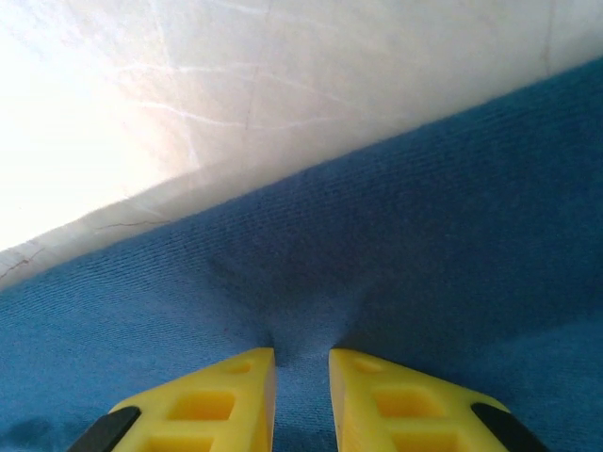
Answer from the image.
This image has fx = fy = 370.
[INFO] the t-shirt at (452, 234) range from camera (mm): 61
[INFO] distance from camera to the surface at (382, 262) (mm): 68
[INFO] the surface at (33, 137) range from camera (mm): 79
